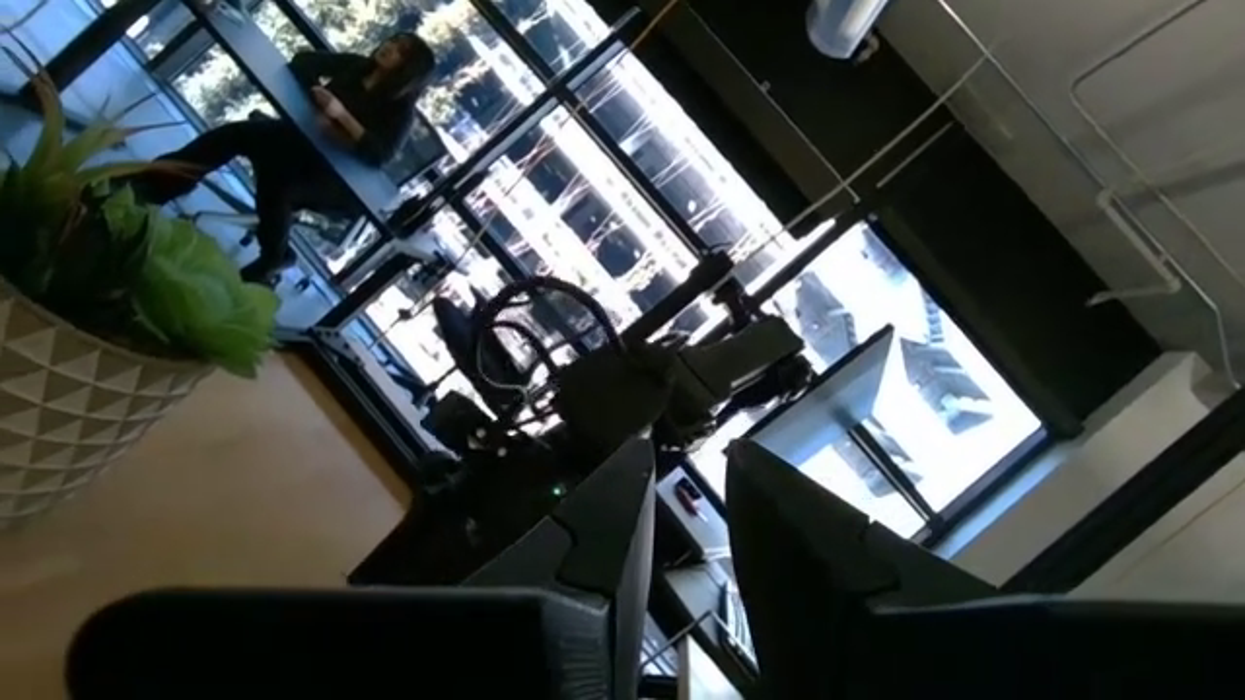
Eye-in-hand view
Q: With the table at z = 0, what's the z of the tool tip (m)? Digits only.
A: 0.289
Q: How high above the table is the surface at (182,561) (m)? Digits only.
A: 0.000
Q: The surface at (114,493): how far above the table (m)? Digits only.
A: 0.000
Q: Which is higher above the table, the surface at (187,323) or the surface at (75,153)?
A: surface at (75,153)
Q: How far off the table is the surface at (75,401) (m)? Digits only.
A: 0.095
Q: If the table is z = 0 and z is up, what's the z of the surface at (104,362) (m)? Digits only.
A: 0.118
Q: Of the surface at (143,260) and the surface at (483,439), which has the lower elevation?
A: surface at (143,260)
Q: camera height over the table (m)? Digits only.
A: 0.296
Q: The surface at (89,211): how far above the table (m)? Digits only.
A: 0.158
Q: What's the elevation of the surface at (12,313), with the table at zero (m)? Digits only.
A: 0.118
